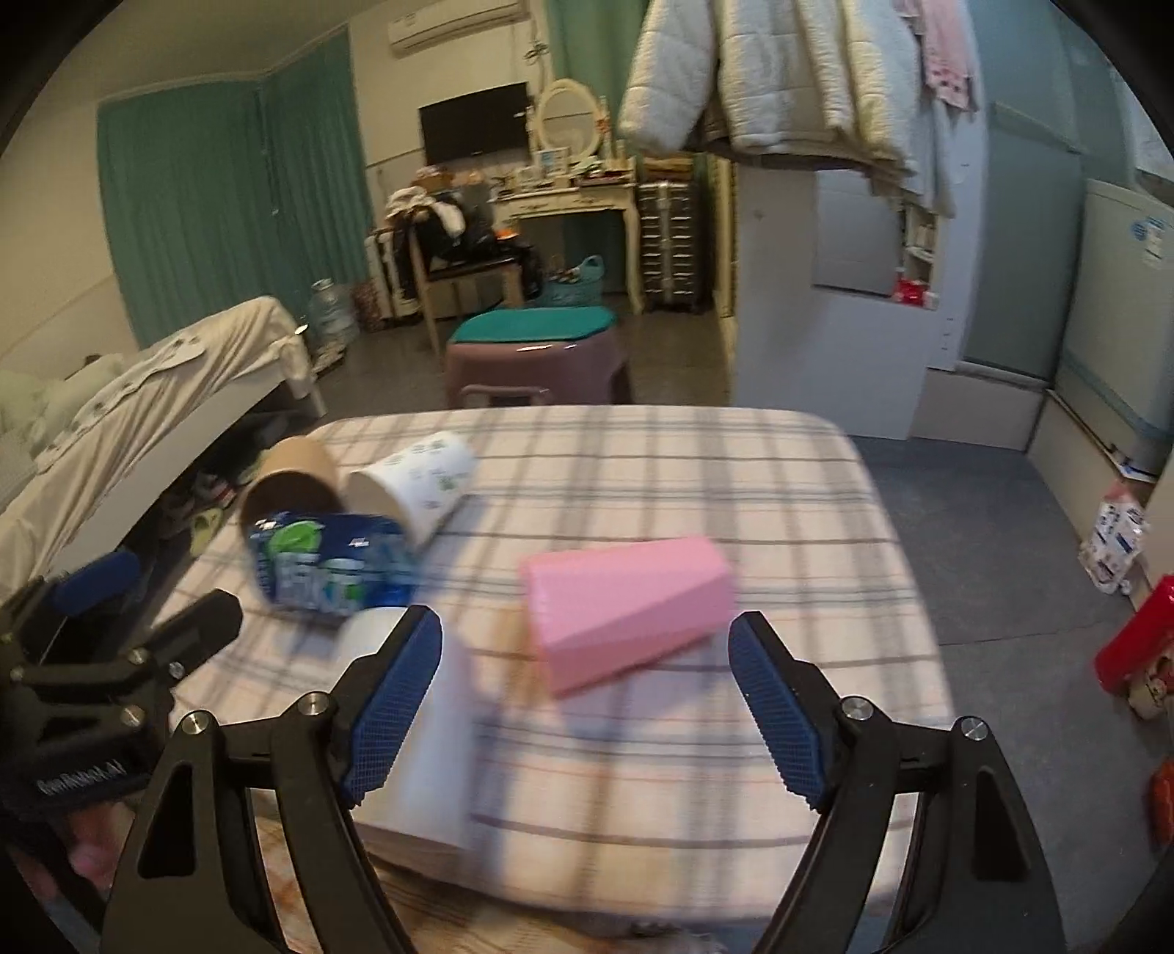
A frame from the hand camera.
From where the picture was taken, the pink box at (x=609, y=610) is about 188 mm away.
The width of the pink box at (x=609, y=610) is 57 mm.
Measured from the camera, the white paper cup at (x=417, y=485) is 276 mm away.
